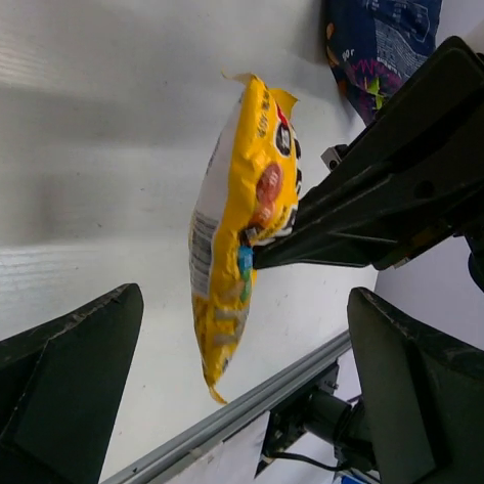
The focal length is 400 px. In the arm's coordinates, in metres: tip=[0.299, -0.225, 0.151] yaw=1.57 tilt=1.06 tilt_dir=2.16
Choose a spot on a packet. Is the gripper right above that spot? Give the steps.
Packet: at (239, 225)
Going straight down, the gripper lands at: (234, 291)
Gap right in the image ≈ 0.001 m
Gap up in the image ≈ 0.026 m
Image right, in the arm's axes = (cos(yaw), sin(yaw)) = (cos(1.57), sin(1.57)) = (0.001, 1.000)
Image up, in the arm's axes = (-sin(yaw), cos(yaw)) = (-1.000, 0.001)
Move = gap right · image right + gap up · image up = 0.001 · (0.001, 1.000) + 0.026 · (-1.000, 0.001) = (-0.026, 0.001) m
New position = tip + move = (0.299, -0.225) + (-0.026, 0.001) = (0.273, -0.224) m
Length of the move = √((-0.026)² + 0.001²) = 0.026 m
Lined up (within 0.02 m)? 0.026 ≥ 0.02, so no
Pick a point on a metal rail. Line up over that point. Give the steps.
Metal rail: at (234, 414)
Going straight down, the gripper lands at: (234, 291)
Gap right in the image ≈ 0.166 m
Gap up in the image ≈ -0.265 m
Image right, in the arm's axes = (cos(yaw), sin(yaw)) = (cos(1.57), sin(1.57)) = (0.001, 1.000)
Image up, in the arm's axes = (-sin(yaw), cos(yaw)) = (-1.000, 0.001)
Move = gap right · image right + gap up · image up = 0.166 · (0.001, 1.000) + (-0.265) · (-1.000, 0.001) = (0.265, 0.166) m
New position = tip + move = (0.299, -0.225) + (0.265, 0.166) = (0.564, -0.059) m
Length of the move = √(0.265² + 0.166²) = 0.313 m
Lined up before the move (within 0.02 m)? 0.313 ≥ 0.02, so no
